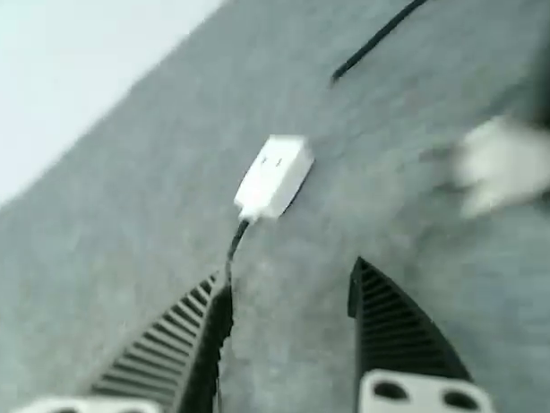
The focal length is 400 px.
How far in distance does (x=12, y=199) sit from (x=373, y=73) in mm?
352

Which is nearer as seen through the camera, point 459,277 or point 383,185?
point 459,277

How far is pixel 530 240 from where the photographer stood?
18.3cm

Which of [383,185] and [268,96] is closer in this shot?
[383,185]

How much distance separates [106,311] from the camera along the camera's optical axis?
0.883 feet

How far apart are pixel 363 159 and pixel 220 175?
0.102 m

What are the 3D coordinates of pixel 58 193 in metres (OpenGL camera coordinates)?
(-0.194, 0.012, -0.364)

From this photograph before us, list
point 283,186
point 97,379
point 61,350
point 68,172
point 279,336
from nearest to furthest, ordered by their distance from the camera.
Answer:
point 97,379
point 279,336
point 283,186
point 61,350
point 68,172

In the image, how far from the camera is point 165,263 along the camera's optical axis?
0.878 ft

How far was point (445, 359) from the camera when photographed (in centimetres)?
8.3

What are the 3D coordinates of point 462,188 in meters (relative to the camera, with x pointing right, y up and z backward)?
(0.096, 0.009, -0.207)

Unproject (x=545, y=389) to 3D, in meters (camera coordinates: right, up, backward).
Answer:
(0.104, -0.070, -0.155)

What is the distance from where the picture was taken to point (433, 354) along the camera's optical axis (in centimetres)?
8.5

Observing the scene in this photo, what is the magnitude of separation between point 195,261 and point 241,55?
188 millimetres

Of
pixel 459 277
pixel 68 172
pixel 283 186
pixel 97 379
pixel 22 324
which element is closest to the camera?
pixel 97 379

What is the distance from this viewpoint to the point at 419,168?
0.731ft

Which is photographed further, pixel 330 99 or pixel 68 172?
pixel 68 172

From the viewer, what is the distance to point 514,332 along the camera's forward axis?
0.553 feet

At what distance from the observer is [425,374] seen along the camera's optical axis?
0.080 meters

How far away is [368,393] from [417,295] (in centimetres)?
13.0

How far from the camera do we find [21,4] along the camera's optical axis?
0.320m

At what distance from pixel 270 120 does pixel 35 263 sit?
22.2 cm

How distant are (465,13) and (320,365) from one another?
23.7 centimetres
